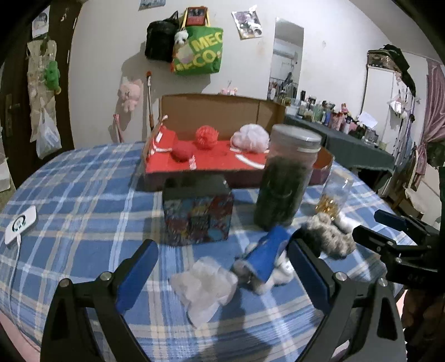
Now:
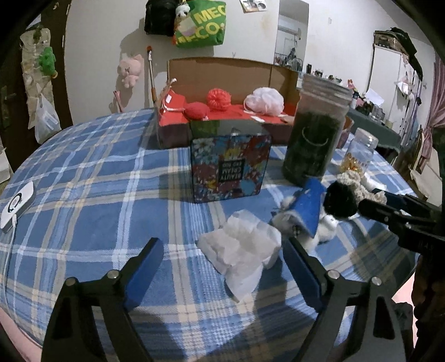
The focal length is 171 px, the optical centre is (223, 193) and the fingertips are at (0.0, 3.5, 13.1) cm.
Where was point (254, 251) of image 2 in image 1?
[211, 291]
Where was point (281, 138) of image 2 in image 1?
[257, 182]
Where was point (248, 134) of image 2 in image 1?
[212, 194]
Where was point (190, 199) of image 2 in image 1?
[168, 242]
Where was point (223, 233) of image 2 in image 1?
[189, 275]
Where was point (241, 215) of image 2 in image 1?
[205, 261]
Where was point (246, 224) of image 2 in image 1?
[208, 268]
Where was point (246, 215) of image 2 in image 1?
[209, 261]
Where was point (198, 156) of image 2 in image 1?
[170, 213]
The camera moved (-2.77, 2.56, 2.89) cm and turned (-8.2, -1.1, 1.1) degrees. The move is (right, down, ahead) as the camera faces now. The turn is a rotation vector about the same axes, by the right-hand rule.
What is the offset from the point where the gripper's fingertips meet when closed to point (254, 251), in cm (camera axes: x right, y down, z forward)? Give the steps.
Match in image 1: (211, 291)
Lens distortion: too large to triangulate
Depth: about 11.1 cm
Right of the camera: about 2.1 cm
Down from the camera: about 4.0 cm
From the fingertips = (right, down, depth) - fingertips = (2.1, 4.0, 11.1) - (0.0, 3.5, 13.1) = (2.1, 0.5, -2.0) cm
Would the fingertips close on that exact spot? maybe
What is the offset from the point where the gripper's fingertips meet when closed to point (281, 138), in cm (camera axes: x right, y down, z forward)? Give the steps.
Match in image 1: (257, 182)
Lens distortion: too large to triangulate
Depth: about 25.1 cm
Right of the camera: about 9.2 cm
Down from the camera: about -8.7 cm
From the fingertips = (right, down, depth) - fingertips = (9.2, -8.7, 25.1) - (0.0, 3.5, 13.1) = (9.2, -12.2, 12.0) cm
Would the fingertips close on that exact spot? no
